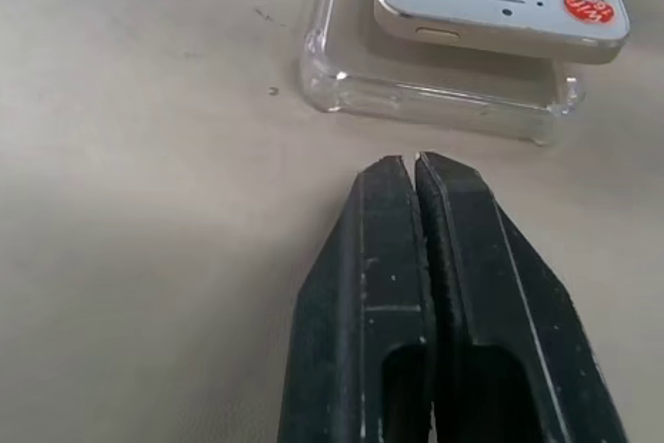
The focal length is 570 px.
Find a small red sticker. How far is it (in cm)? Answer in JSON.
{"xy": [587, 7], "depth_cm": 11.4}
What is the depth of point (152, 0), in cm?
12.6
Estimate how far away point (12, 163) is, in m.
0.098
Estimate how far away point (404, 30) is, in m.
0.110
